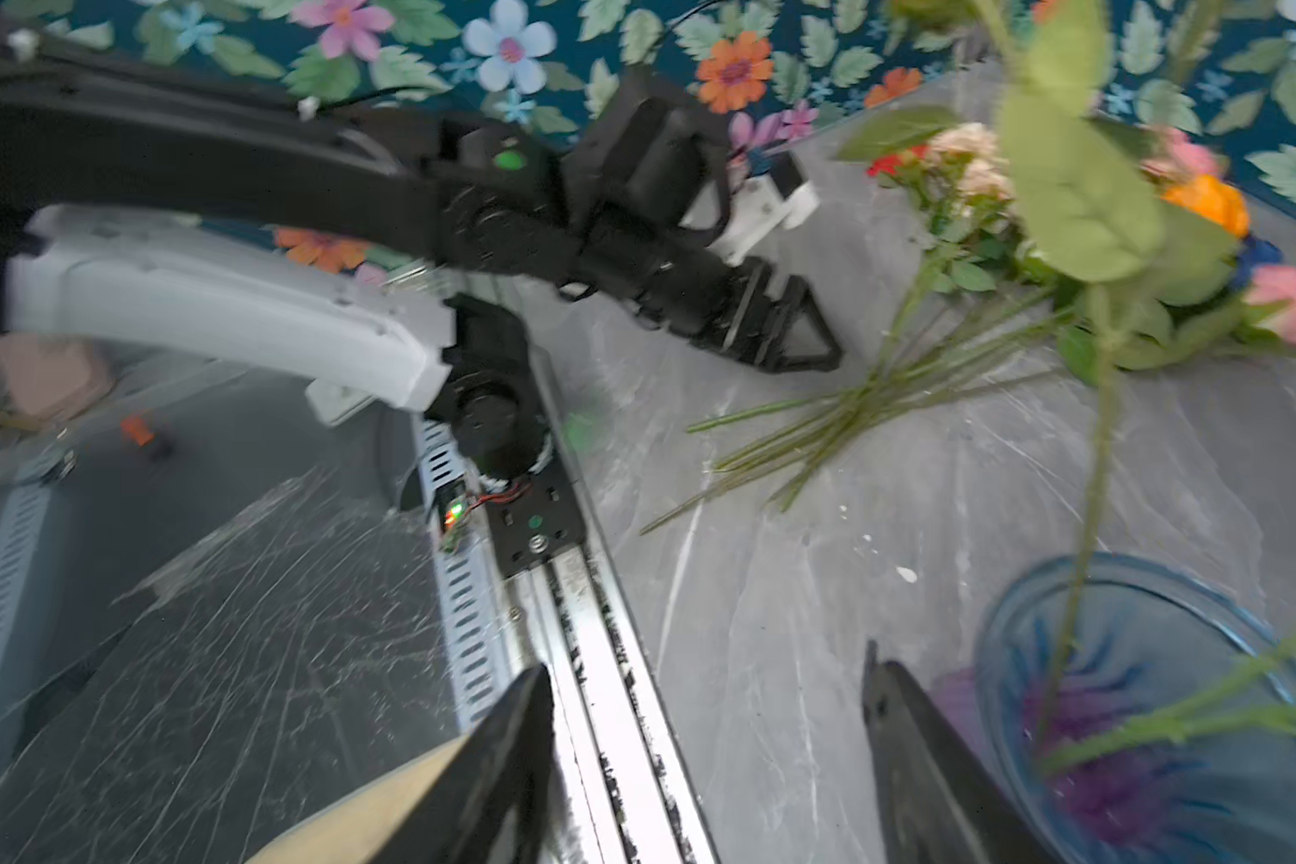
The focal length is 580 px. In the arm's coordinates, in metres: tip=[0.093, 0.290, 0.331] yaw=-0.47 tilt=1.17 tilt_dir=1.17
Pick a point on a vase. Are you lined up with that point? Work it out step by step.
Vase: pixel (1231, 814)
Going straight down, the gripper lands at: (788, 825)
Gap right in the image ≈ 0.142 m
Gap up in the image ≈ -0.010 m
Image right, in the arm's axes = (cos(yaw), sin(yaw)) = (cos(-0.47), sin(-0.47)) = (0.892, -0.453)
Image up, in the arm's axes = (-sin(yaw), cos(yaw)) = (0.453, 0.892)
Move = gap right · image right + gap up · image up = 0.142 · (0.892, -0.453) + (-0.010) · (0.453, 0.892) = (0.122, -0.073) m
Goal = tip + move = (0.093, 0.290) + (0.122, -0.073) = (0.215, 0.217) m
Length of the move = √(0.122² + (-0.073)²) = 0.142 m
Lined up (within 0.02 m)? 0.142 ≥ 0.02, so no
